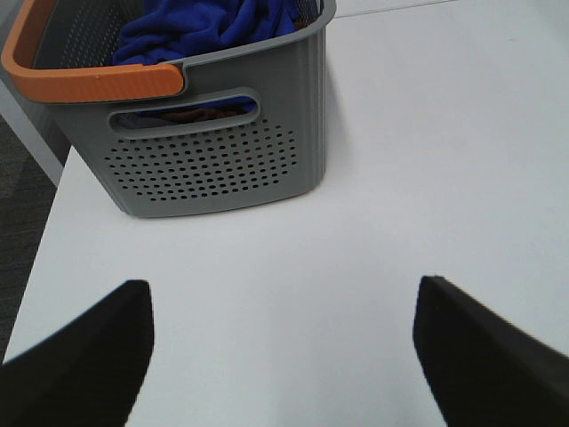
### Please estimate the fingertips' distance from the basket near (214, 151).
0.281 metres

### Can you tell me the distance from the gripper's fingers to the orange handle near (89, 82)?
0.260 metres

